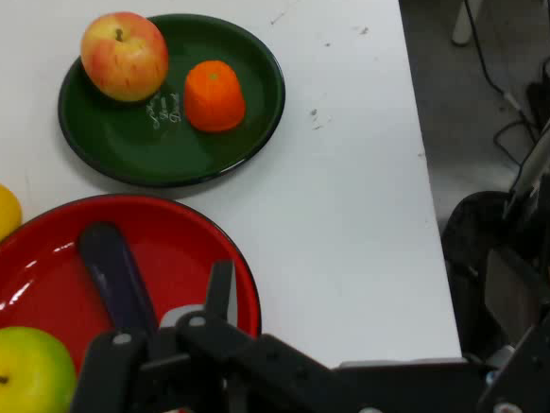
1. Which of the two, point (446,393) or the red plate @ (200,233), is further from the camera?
Farther: the red plate @ (200,233)
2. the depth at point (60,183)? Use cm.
Depth: 54.4 cm.
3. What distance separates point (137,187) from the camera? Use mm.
538 mm.
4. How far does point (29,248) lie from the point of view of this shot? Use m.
Depth: 0.483 m.
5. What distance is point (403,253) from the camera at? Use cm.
Looks like 50.6 cm.
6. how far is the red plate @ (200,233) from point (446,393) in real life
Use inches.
Estimated: 15.3 in.
